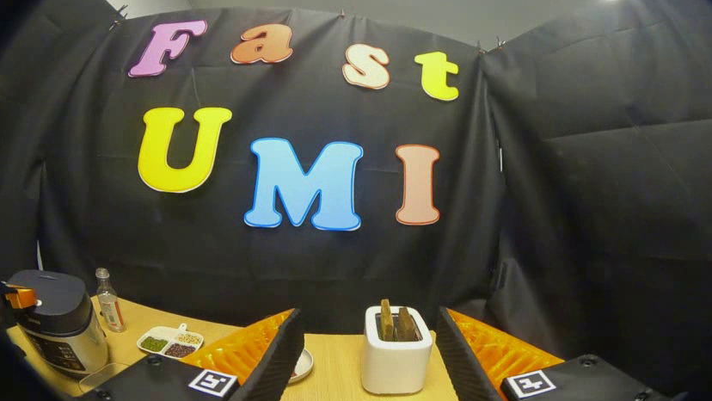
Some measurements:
### Now determine: the surface at x=227, y=198 or the surface at x=465, y=63, which is farther from the camera?
The surface at x=465, y=63 is the more distant one.

### Which object, the surface at x=479, y=250 or the surface at x=189, y=256, has more distance to the camera?
Probably the surface at x=479, y=250.

### Looking at this photo, would you say the surface at x=466, y=70 is nearer to the camera than the surface at x=334, y=282? (Y/N)
N

### Quick one: depth of the surface at x=513, y=268, in mm? No need to be exact.
The camera is 829 millimeters from the surface at x=513, y=268.

### Can you estimate how far the surface at x=189, y=256 is from the surface at x=465, y=63, in mm? No need to be exact.
Around 1416 millimeters.

### Estimate how far the surface at x=466, y=70 lies from the surface at x=334, y=282 in the physical scene. (in mm) No need to be exact.
Straight line: 1131 millimeters.

